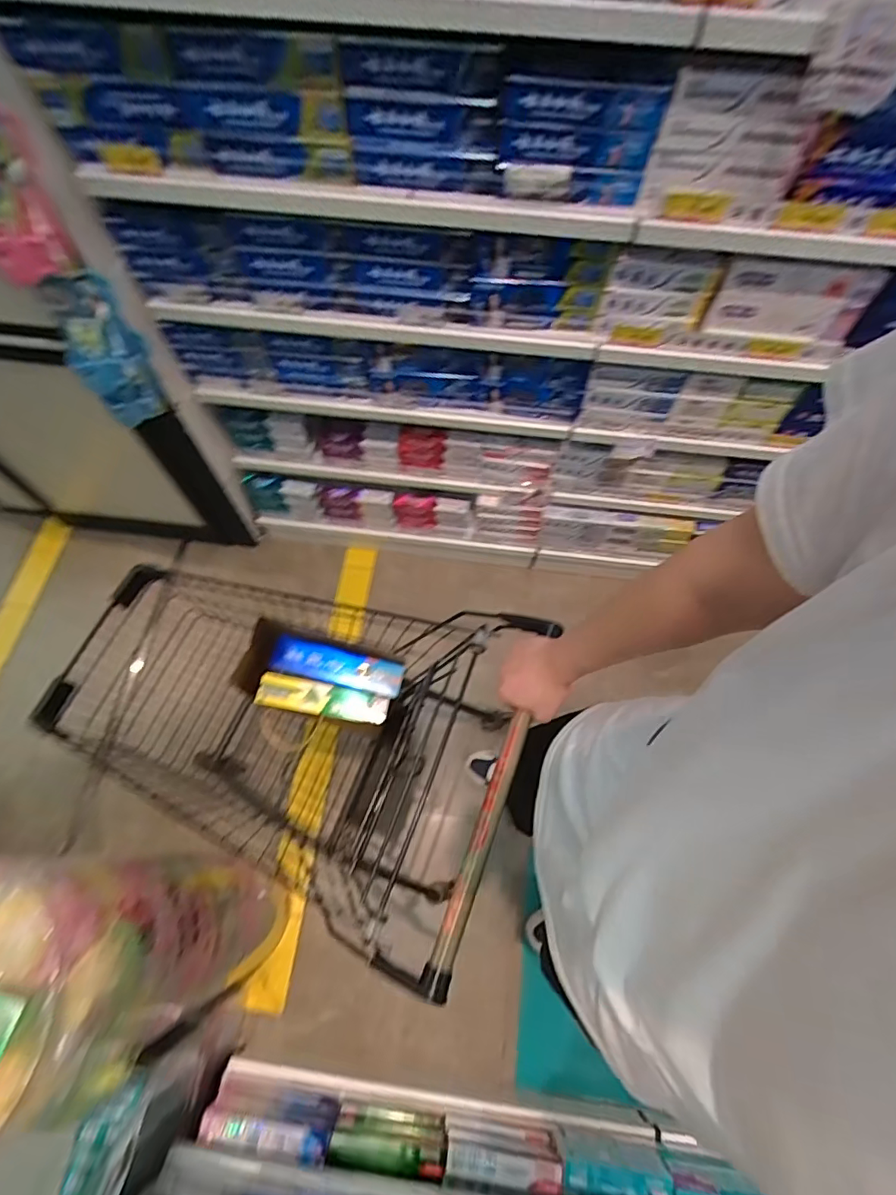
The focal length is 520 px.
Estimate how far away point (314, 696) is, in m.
0.904
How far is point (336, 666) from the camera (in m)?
0.919
